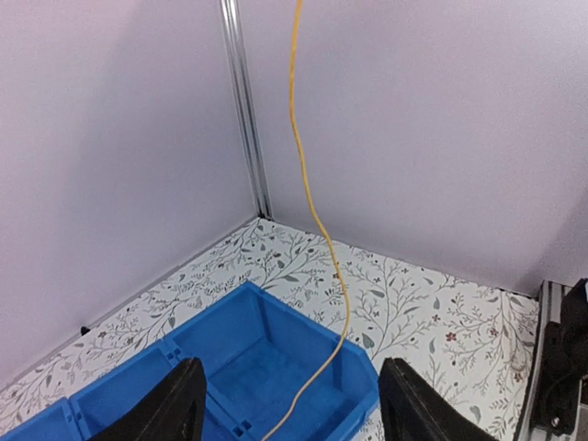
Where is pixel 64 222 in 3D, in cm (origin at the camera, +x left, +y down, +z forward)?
(42.5, 1.2, 48.4)

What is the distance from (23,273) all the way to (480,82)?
86.6 cm

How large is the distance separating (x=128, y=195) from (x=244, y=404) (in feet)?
1.492

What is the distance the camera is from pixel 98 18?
429mm

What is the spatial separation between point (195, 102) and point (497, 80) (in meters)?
0.607

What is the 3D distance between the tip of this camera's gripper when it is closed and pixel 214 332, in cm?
35.4

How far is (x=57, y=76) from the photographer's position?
16.05 inches

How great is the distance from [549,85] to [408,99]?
0.254m

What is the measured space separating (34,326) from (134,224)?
0.311m

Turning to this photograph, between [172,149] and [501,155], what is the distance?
2.124ft

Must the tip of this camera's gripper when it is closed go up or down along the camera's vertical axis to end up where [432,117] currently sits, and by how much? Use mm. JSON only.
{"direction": "up", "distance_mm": 228}

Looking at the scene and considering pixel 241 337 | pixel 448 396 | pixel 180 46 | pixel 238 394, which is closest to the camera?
pixel 448 396

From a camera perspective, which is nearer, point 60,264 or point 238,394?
point 238,394

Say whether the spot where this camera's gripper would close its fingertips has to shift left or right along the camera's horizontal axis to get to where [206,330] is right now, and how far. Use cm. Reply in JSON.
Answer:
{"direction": "left", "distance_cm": 11.7}

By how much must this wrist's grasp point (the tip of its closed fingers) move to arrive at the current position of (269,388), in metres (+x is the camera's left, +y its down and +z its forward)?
(0.031, 0.191, 0.305)

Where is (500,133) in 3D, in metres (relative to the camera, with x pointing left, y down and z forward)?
(-0.347, -0.138, 0.430)

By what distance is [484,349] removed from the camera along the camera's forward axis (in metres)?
0.388

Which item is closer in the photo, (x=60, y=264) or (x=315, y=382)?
(x=315, y=382)

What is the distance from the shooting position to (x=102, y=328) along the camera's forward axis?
1.728 feet

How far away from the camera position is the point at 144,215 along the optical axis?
62.2cm

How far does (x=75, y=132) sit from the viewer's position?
1.527ft

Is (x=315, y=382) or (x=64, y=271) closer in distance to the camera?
(x=315, y=382)

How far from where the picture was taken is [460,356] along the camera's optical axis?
1.276ft

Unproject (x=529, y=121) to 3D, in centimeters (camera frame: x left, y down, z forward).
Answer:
(-38.2, -15.2, 38.6)

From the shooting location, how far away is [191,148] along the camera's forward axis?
26.73 inches

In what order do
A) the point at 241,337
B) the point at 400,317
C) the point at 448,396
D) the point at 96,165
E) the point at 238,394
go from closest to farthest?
the point at 448,396 < the point at 238,394 < the point at 241,337 < the point at 400,317 < the point at 96,165

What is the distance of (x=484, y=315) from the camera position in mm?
444
